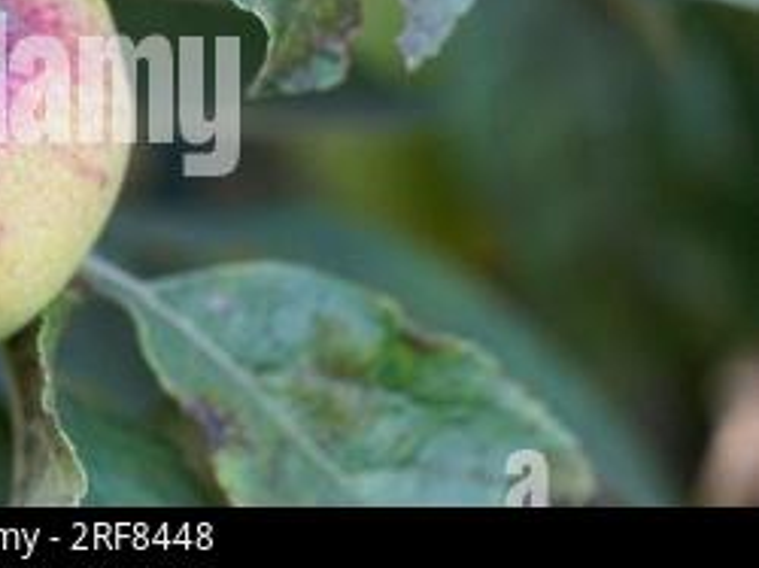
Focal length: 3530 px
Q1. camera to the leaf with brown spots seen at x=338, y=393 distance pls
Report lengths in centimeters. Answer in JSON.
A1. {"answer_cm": 53.3}

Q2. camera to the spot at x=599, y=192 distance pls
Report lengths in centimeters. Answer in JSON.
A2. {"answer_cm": 76.8}

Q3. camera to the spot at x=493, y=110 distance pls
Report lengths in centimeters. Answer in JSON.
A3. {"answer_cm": 76.5}

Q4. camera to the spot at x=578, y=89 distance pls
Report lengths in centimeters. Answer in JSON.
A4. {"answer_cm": 77.6}

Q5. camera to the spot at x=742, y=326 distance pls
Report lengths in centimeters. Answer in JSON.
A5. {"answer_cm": 75.8}

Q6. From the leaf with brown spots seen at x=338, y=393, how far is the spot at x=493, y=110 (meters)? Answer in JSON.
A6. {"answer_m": 0.242}

